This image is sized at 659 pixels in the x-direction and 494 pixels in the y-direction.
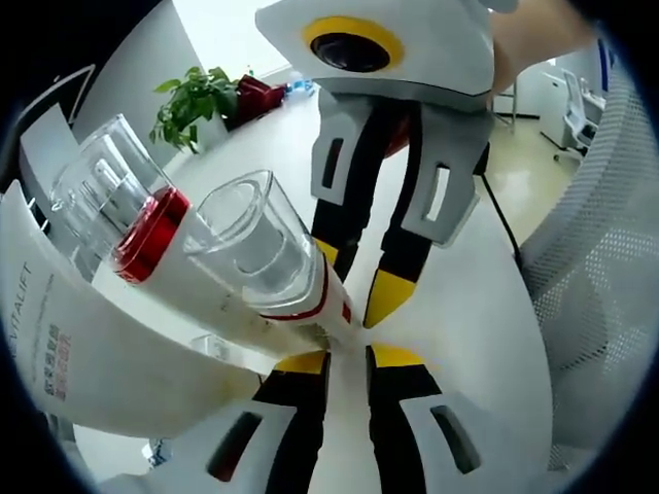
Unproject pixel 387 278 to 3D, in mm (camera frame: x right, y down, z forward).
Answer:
(26, 15, 102)

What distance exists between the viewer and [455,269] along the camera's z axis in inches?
5.76

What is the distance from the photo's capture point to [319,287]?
0.231 feet

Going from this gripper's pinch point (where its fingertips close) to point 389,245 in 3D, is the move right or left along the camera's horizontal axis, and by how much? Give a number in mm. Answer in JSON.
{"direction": "right", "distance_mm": 28}

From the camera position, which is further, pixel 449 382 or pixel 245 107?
pixel 245 107

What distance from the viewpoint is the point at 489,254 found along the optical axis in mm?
142

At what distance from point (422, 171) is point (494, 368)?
128 mm

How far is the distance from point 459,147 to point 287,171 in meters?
0.28

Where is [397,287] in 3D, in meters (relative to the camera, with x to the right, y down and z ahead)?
(0.031, 0.019, 0.101)

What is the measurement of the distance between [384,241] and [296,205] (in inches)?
6.59

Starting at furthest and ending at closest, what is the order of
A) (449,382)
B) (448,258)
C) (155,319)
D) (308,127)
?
(308,127), (155,319), (448,258), (449,382)

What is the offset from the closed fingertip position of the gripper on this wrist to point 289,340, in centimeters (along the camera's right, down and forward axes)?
(-2.5, 0.8, 0.1)

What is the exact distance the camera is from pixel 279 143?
0.40m

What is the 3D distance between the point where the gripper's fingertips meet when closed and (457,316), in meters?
0.09

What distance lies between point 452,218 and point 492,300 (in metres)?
0.09

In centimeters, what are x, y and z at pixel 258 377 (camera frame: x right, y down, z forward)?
(-4.5, 7.8, 10.9)

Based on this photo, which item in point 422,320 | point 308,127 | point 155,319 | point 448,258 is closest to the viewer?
point 422,320

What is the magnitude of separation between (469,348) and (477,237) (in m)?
0.09

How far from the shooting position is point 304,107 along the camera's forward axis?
0.55m

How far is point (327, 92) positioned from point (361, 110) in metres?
0.02

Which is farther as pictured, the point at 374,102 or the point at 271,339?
the point at 271,339

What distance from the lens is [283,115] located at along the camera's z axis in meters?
0.56

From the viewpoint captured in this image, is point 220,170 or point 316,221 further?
point 220,170

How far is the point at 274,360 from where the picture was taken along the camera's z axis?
0.14 m

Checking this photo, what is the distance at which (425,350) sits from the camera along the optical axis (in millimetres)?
120

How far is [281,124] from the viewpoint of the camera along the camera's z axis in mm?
495

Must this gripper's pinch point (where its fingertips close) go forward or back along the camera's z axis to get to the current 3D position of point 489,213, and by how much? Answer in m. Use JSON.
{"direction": "forward", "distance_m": 0.040}
